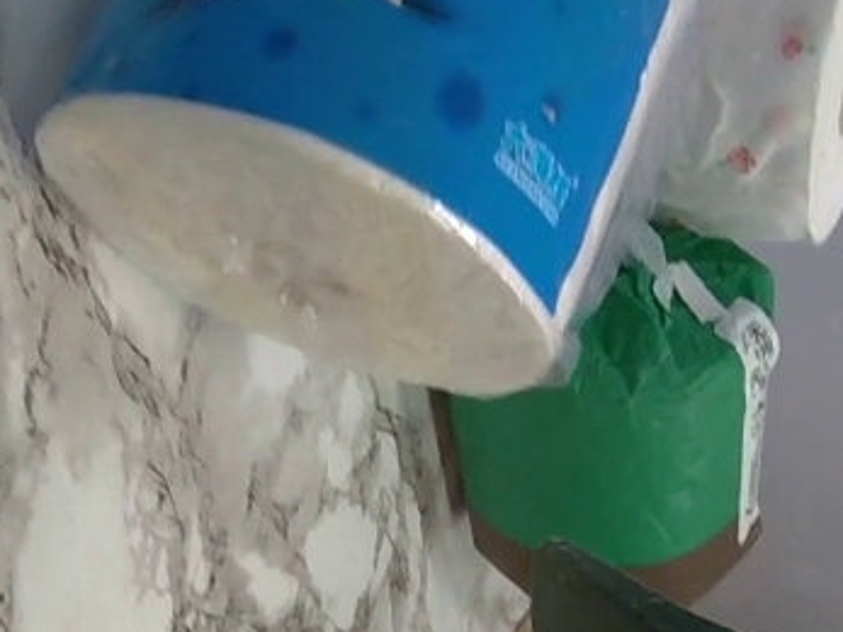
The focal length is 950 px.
Prompt: To put a marker next to the green-wrapped roll at column 627, row 463 on the side farthest from the blue-wrapped paper towel roll at column 368, row 79, should it go on the left or right of the green-wrapped roll at column 627, row 463 in the photo?
Response: right

Prompt: Suppose scene points in front of the lens get negative z values. Which object's z is the minimum of the two, the green-wrapped roll at column 627, row 463 or the blue-wrapped paper towel roll at column 368, row 79?
Response: the green-wrapped roll

Prompt: After the wrist spins the camera half a turn around its viewing axis, where would the green-wrapped roll at column 627, row 463 be relative to the blue-wrapped paper towel roll at column 368, row 79: right or left?
Response: left

Prompt: Suppose scene points in front of the lens get negative z values. Which object's z is the maximum of the two, the blue-wrapped paper towel roll at column 368, row 79 or the green-wrapped roll at column 627, row 463?
Response: the blue-wrapped paper towel roll

